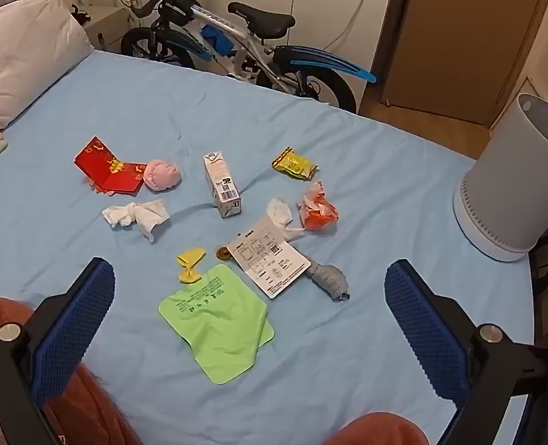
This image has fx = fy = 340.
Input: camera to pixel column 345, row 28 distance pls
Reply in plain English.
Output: Approximately 1.21 m.
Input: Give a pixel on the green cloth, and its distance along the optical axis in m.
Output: column 220, row 318, 0.50 m
